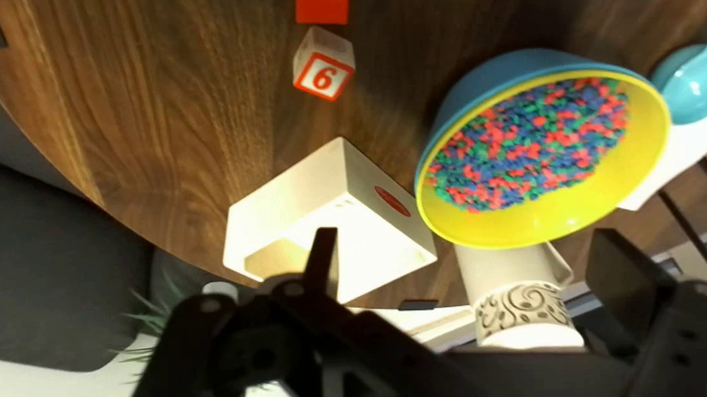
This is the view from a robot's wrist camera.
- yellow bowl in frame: Yes
